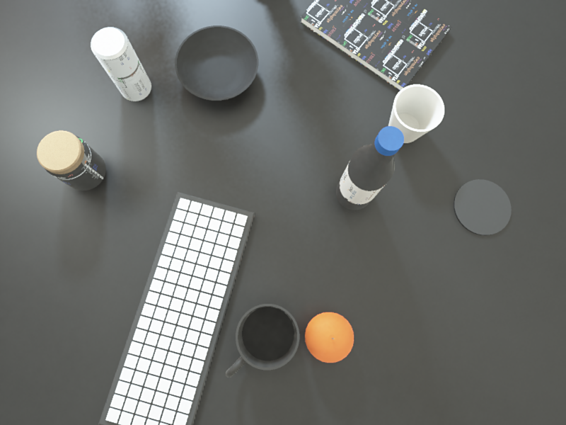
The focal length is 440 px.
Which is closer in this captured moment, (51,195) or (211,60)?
(51,195)

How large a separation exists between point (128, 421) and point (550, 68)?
2.984ft

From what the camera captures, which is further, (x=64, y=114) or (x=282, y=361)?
(x=64, y=114)

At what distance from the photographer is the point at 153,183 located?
718mm

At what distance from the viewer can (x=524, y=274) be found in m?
0.700

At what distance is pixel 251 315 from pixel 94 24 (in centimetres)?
58.4

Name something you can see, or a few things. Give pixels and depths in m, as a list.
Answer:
- keyboard [179, 315]: 0.659 m
- cup [416, 111]: 0.738 m
- coaster [482, 207]: 0.719 m
- bottle [369, 169]: 0.557 m

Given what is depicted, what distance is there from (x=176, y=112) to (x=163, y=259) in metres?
0.255

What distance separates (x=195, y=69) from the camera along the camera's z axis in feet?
2.492

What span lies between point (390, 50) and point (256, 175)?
12.78 inches

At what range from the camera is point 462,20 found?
31.57 inches

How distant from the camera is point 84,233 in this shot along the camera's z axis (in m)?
0.697

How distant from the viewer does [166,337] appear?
648 millimetres

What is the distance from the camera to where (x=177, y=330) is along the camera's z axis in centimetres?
65.1

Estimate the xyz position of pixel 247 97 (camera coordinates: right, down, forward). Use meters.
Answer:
(-0.061, -0.200, 0.757)

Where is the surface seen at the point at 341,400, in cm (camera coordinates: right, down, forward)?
(8.7, 28.0, 65.1)

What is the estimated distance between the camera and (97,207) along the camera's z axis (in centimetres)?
70.7

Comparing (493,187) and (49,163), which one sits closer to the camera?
(49,163)
